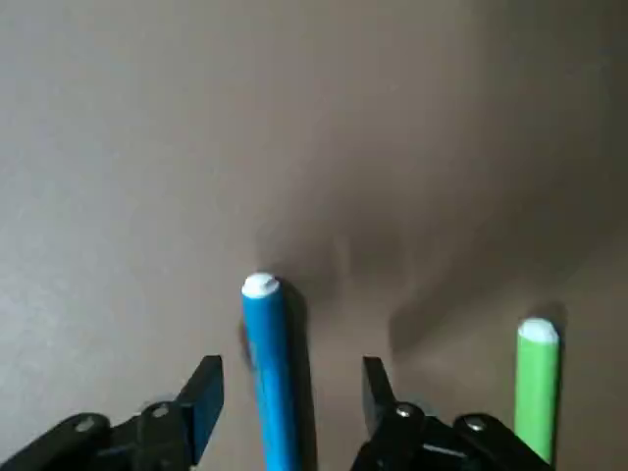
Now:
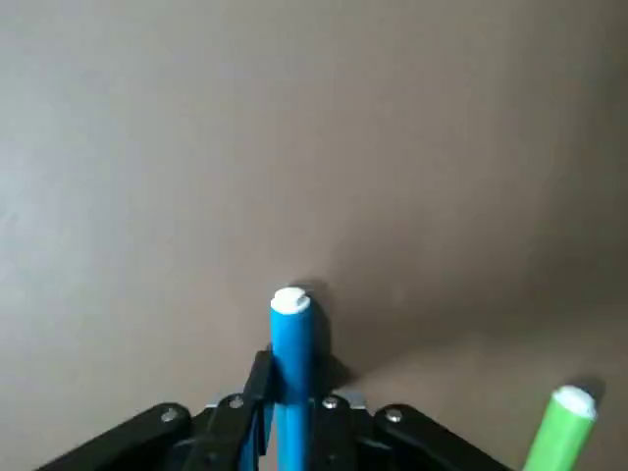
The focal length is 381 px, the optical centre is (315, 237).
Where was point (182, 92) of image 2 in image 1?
[81, 158]
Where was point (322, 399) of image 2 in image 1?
on the gripper
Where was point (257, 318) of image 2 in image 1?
[216, 339]
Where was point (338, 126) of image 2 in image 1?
[227, 145]
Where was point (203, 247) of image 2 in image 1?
[146, 289]
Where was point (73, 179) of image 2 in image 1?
[10, 263]
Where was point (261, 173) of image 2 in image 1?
[174, 207]
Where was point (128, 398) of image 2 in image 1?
hidden
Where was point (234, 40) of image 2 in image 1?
[111, 100]
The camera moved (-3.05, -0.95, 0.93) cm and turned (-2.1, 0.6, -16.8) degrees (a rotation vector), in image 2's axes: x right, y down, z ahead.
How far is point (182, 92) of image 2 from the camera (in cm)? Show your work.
Same point in image 1: (81, 158)
Lens distortion: small
Corrected for the turn = (81, 158) rotated by (2.1, -0.6, 16.8) degrees = (108, 77)
Disparity in x = 108 - 182 = -74 px
Pixels from centre = 108 - 315 = -207 px
Depth = (focal length * move right - pixels from centre * move ahead) / disparity = (381 * (-3.05) - (-207) * 0.93) / (-74) = (-1162.05 - (-192.51)) / (-74) = -969.54 / (-74) = 13.1 cm
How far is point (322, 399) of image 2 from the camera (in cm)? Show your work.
Same point in image 1: it moves with the camera, so can't triangulate
Depth: about 11.0 cm
